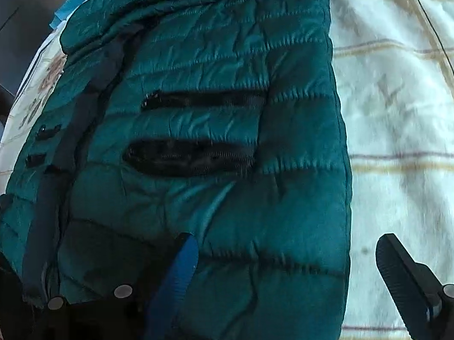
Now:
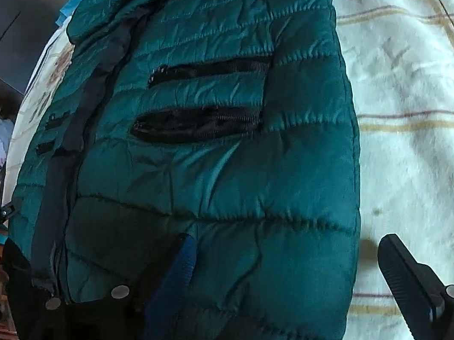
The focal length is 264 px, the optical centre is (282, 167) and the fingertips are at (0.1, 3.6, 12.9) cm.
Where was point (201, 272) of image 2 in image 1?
[197, 306]
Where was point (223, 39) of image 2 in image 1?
[218, 68]
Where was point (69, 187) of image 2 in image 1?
[61, 207]
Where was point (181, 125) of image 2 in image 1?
[175, 157]
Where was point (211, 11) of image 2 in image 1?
[207, 35]
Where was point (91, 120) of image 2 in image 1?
[83, 139]
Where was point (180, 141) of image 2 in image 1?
[174, 175]
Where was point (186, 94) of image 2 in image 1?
[180, 124]
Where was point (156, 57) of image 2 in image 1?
[150, 80]
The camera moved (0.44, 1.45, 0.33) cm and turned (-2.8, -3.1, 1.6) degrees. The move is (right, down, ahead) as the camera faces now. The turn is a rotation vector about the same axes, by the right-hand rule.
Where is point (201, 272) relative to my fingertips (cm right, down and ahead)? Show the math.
Same point in image 1: (197, 306)
Lens distortion: too large to triangulate
Depth by eye: about 11.0 cm
Right of the camera: about -3.7 cm
Down from the camera: about 4.8 cm
Offset = (right, down, depth) - fingertips = (-3.7, 4.8, 11.0) - (0.1, 3.6, 12.9) = (-3.8, 1.2, -1.9) cm
Is that point where the fingertips would close? maybe
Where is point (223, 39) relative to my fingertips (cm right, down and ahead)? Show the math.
Same point in image 1: (218, 68)
Lens distortion: too large to triangulate
Depth by eye: about 17.6 cm
Right of the camera: about -4.4 cm
Down from the camera: about -9.5 cm
Offset = (right, down, depth) - fingertips = (-4.4, -9.5, 17.6) - (0.1, 3.6, 12.9) = (-4.5, -13.1, 4.7) cm
Is that point where the fingertips would close? no
